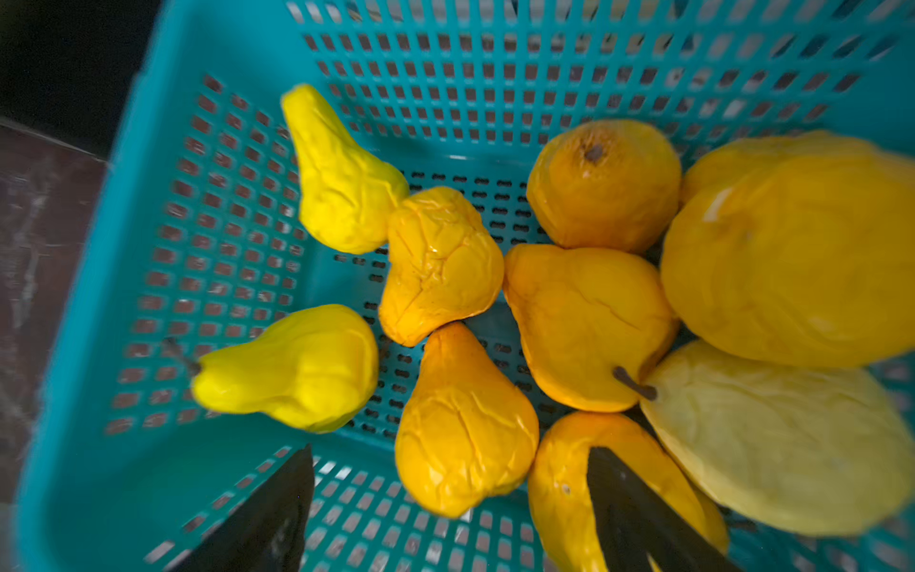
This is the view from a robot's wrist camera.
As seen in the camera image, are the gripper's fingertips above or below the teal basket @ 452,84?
below
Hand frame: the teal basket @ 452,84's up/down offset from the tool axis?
up by 9.9 centimetres
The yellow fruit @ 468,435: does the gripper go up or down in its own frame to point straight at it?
down
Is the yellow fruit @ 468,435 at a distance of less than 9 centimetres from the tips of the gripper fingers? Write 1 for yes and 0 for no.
1
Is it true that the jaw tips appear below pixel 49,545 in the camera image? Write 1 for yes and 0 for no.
0
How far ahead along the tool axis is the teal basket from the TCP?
about 13.6 centimetres
